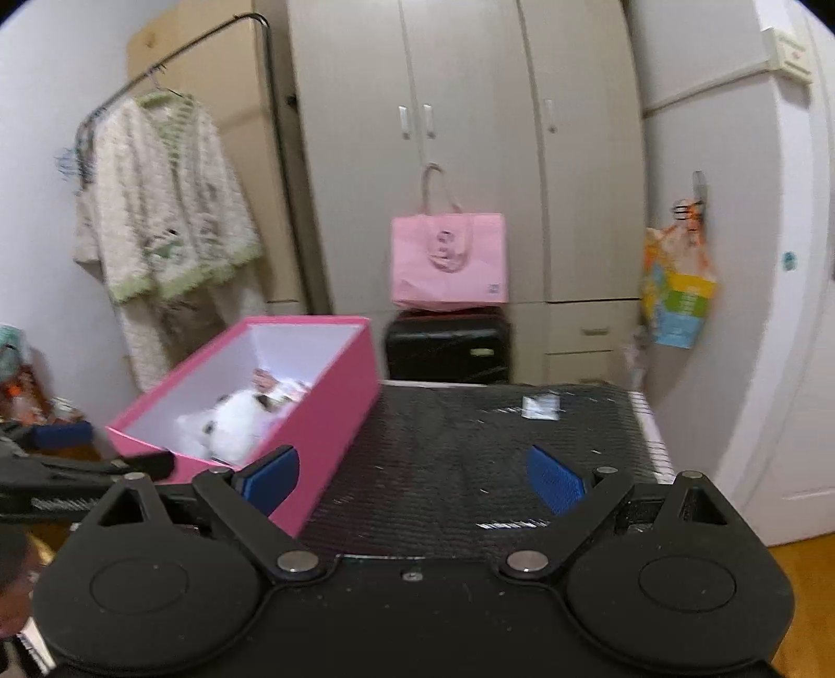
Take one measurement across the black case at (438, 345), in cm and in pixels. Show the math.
Real span ≈ 35.2 cm
Opposite edges: (383, 345), (511, 345)
Apparent span = 511 - 383 = 128 px
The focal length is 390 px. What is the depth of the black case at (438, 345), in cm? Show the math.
Depth = focal length × real span / apparent span = 390 × 35.2 / 128 = 107.3 cm
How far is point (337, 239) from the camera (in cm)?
116.4
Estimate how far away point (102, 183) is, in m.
0.717
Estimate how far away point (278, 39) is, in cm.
102.6
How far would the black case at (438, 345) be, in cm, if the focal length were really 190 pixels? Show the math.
Depth = focal length × real span / apparent span = 190 × 35.2 / 128 = 52.3 cm
